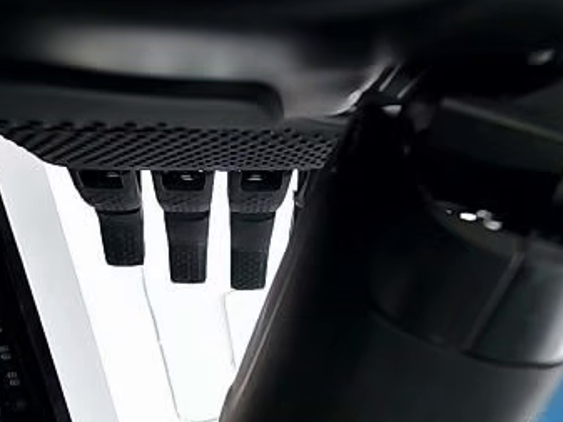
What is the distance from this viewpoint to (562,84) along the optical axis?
6.2cm

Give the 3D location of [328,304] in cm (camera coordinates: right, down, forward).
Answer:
(0.6, 1.3, 6.9)

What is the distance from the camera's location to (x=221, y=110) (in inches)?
2.52

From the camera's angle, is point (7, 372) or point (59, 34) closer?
point (59, 34)

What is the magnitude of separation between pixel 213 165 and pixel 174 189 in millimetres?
46

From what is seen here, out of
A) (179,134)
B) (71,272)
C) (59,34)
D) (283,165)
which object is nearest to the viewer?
(59,34)

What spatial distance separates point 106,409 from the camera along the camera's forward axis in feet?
1.372

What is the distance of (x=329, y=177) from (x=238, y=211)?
9.6cm

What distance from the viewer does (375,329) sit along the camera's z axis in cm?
6.6

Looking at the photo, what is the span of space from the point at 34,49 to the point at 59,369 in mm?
417

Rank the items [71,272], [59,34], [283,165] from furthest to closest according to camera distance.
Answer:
[71,272]
[283,165]
[59,34]

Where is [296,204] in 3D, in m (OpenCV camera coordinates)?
(0.005, -0.002, 0.177)

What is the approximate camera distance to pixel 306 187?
0.528 ft

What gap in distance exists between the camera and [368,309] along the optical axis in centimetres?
6.6

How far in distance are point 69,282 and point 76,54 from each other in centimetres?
39.2

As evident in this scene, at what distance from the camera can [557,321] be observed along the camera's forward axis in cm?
6.4

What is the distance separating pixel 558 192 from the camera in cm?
6.8

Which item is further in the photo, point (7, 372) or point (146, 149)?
point (7, 372)

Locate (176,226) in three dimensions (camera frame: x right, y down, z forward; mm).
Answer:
(-36, 5, 172)

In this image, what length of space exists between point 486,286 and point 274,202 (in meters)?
0.097

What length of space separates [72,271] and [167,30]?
39.4 centimetres

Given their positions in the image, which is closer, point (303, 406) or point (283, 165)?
point (303, 406)

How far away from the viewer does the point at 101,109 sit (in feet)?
0.206
